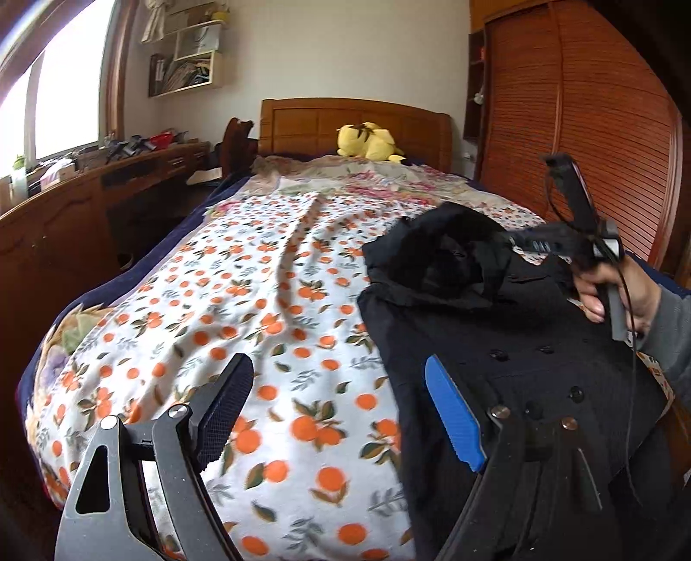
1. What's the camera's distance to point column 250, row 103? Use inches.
Around 64.3 in
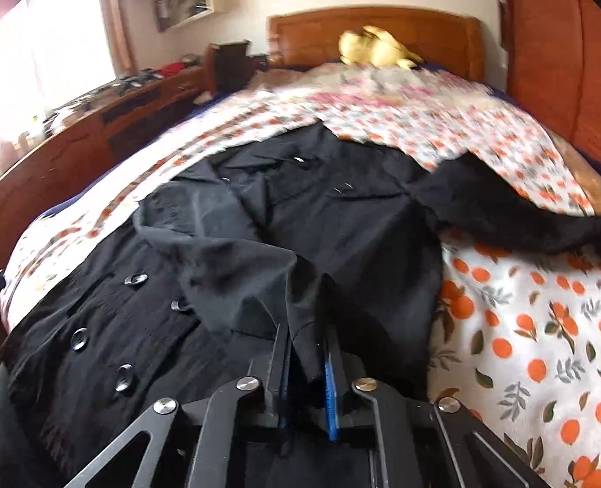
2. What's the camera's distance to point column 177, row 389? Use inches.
Around 6.9 in
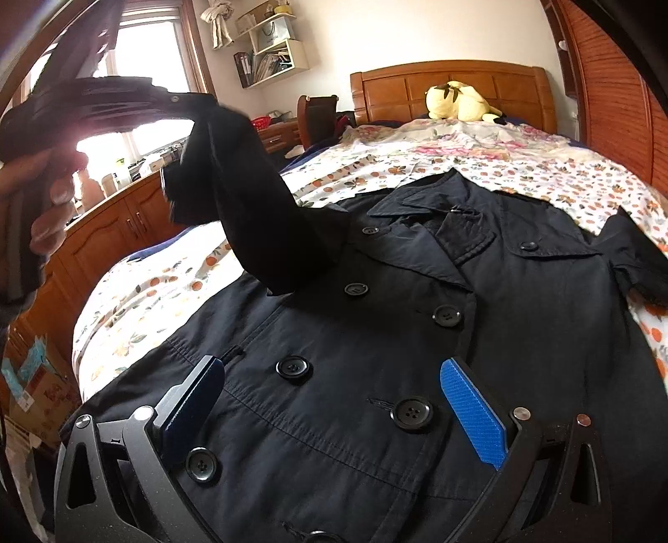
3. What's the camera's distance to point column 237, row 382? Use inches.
Around 8.5 in
